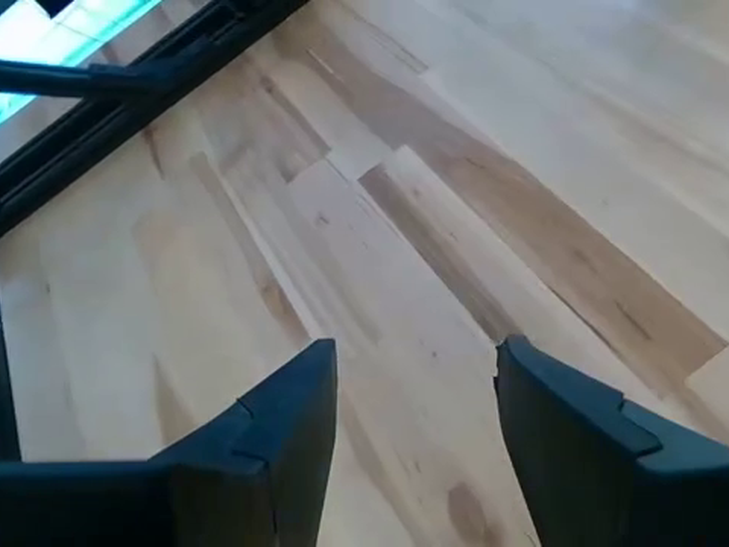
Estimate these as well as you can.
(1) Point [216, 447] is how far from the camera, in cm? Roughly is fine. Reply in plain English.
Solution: It's 6 cm away.
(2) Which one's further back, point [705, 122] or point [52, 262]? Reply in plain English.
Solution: The more distant is point [52, 262].
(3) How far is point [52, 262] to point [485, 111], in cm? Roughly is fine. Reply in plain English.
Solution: Roughly 39 cm.
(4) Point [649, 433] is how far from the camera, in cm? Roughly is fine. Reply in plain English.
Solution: Its depth is about 6 cm.
